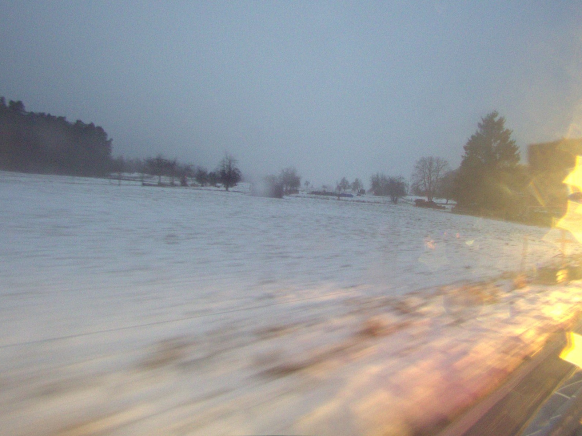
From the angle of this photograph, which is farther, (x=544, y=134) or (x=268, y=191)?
(x=268, y=191)

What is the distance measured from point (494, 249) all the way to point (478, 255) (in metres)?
3.71

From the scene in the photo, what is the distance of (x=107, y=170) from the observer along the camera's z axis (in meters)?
68.3

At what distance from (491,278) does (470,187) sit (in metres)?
62.3

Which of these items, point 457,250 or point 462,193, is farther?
point 462,193

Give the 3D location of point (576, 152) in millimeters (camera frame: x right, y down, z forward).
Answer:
(6997, -1543, 9154)

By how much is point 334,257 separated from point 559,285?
532cm

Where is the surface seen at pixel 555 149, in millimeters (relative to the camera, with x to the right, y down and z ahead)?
(6716, -1693, 9473)

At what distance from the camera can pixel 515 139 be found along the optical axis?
208 ft

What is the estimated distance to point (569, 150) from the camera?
30.4 feet

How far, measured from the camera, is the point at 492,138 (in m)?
65.2

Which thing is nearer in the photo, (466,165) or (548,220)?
(548,220)

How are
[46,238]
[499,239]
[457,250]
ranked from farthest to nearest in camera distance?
[499,239] → [457,250] → [46,238]

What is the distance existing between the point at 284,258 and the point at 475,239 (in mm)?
15824

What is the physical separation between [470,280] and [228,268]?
5.64 metres

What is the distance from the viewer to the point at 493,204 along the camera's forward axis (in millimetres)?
69560

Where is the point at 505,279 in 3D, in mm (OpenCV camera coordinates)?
(5337, 1474, 9253)

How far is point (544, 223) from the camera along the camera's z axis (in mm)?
42494

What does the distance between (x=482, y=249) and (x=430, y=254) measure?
475 centimetres

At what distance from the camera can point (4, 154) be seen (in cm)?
3889

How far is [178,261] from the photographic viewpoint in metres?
8.25

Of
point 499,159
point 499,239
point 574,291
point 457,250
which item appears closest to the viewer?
point 574,291

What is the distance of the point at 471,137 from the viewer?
67.1 m
